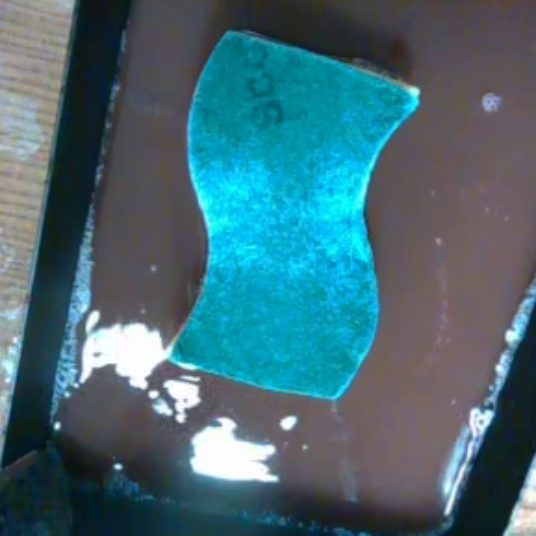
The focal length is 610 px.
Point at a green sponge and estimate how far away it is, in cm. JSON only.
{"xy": [279, 216], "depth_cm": 20.3}
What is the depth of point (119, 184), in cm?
22.0
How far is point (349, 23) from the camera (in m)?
0.213
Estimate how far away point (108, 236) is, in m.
0.225
